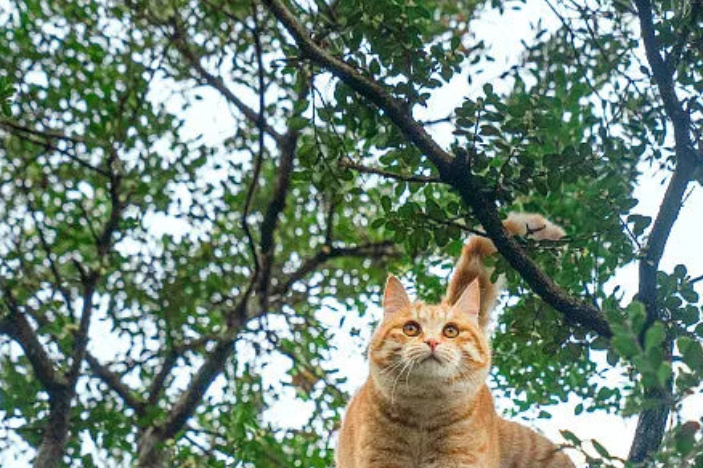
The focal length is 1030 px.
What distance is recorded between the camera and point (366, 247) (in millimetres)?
8011

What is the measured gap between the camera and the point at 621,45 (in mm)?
5389

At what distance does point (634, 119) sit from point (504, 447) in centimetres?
210

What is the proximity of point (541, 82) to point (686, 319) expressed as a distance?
3.12 metres

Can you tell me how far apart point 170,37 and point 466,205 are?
351cm

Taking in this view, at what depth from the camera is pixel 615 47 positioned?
5.50 metres

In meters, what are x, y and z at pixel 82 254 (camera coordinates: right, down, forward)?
(-2.08, 0.17, 8.32)

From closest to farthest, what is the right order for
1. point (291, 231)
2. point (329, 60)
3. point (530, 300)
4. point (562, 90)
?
1. point (329, 60)
2. point (530, 300)
3. point (562, 90)
4. point (291, 231)

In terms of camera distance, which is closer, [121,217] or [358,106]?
[358,106]

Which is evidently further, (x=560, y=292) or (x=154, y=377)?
(x=154, y=377)

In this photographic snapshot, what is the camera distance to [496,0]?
7587mm

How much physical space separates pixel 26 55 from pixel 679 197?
497cm

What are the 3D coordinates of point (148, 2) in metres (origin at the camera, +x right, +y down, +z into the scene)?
(-1.46, -1.68, 7.85)

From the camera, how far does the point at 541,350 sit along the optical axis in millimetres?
5188

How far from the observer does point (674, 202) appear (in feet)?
15.5

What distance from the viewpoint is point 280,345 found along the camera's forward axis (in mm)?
7649

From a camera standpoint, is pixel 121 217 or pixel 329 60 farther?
pixel 121 217

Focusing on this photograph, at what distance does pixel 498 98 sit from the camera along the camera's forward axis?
466cm

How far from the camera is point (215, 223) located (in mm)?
8064

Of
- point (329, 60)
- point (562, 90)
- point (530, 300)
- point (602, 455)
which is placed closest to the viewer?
point (602, 455)

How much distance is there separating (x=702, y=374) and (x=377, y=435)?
2886 millimetres

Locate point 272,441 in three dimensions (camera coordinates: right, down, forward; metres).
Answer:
(-0.58, 1.52, 7.55)

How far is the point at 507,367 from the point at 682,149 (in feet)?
9.22
